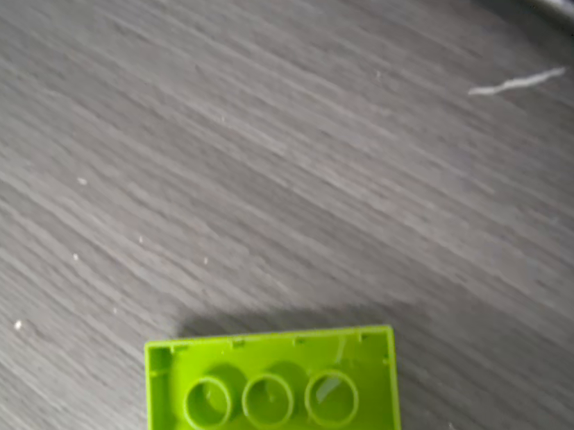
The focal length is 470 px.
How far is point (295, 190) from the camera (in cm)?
13.1
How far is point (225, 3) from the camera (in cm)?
14.0
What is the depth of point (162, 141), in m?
0.141
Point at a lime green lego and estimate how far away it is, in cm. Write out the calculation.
Pixel: (271, 403)
Endpoints: (149, 411), (398, 399)
Size in the image = √((398 − 149)² + (411 − 399)²) = 249 px
Actual size ≈ 6.3 cm
Depth = focal length × actual size / size in the image = 470 × 6.3 / 249 = 11.9 cm
